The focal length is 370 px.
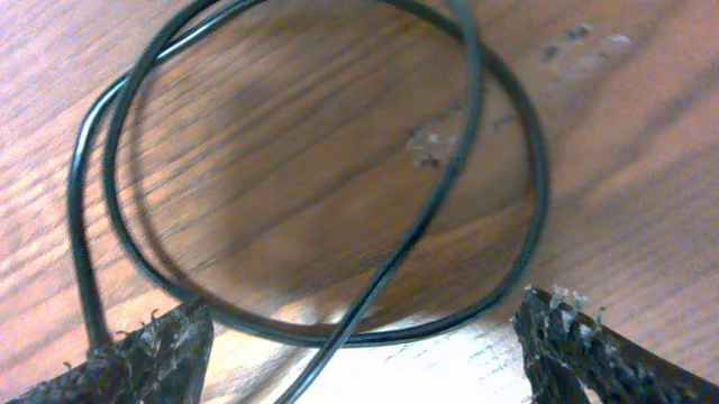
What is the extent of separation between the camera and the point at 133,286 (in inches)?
5.42

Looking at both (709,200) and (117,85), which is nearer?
(709,200)

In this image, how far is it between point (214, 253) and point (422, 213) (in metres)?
0.08

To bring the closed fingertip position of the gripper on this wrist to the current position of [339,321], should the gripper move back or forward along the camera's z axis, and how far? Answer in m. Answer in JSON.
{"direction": "forward", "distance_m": 0.035}

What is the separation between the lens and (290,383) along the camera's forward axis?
0.13 meters

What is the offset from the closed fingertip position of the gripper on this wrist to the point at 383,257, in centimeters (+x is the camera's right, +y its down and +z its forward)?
(1.0, -1.5, 3.4)

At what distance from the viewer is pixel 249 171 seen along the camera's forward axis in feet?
0.44

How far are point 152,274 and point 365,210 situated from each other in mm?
84

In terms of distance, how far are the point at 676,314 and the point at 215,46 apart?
0.616 feet

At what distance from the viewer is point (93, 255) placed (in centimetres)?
14.0

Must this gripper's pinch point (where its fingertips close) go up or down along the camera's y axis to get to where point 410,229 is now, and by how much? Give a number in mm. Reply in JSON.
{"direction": "up", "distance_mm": 25}

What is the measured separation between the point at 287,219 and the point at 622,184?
0.12 m

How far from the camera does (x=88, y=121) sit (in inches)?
5.58

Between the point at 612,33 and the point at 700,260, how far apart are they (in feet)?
0.27

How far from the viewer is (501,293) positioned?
0.12 m

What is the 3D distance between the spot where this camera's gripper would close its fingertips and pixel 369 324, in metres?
0.04

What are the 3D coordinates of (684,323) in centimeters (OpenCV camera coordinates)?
(10.8, 4.0, 11.8)

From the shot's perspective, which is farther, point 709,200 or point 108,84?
point 108,84

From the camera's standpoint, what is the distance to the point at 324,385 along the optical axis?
0.423 feet

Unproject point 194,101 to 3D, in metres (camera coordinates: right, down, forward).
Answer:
(-0.062, -0.038, 0.139)

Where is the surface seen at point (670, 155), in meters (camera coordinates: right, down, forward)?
(0.106, -0.015, 0.121)

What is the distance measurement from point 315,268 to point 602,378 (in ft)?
0.30

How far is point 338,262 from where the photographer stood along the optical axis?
0.428 ft

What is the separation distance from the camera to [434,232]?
12.8 cm
